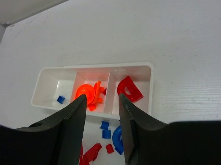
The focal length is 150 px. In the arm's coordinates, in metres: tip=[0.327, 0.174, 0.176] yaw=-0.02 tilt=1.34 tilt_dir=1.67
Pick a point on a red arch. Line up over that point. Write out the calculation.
Red arch: pixel (129, 89)
Spot straight below the gripper: (142, 119)
Gap right in the picture ≈ -0.012 m
Gap up in the picture ≈ 0.054 m
Picture right, in the arm's axes = (cos(yaw), sin(yaw)) = (cos(-0.02), sin(-0.02)) = (1.000, -0.020)
Picture up, in the arm's axes = (-sin(yaw), cos(yaw)) = (0.020, 1.000)
Move = gap right × picture right + gap up × picture up = -0.012 × (1.000, -0.020) + 0.054 × (0.020, 1.000) = (-0.011, 0.054) m
Goal = tip + move = (0.327, 0.174) + (-0.011, 0.054) = (0.316, 0.228) m
Length of the move = √((-0.011)² + 0.054²) = 0.055 m
Lined up already (within 0.02 m)? 0.055 ≥ 0.02, so no
